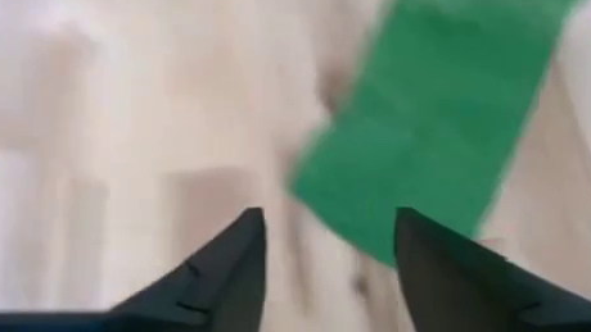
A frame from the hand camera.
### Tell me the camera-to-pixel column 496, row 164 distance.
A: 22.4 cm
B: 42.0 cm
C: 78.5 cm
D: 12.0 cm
A: 22.4 cm

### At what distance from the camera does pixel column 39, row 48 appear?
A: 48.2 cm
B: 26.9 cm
B: 26.9 cm

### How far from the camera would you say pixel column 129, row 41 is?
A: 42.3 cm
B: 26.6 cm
B: 26.6 cm

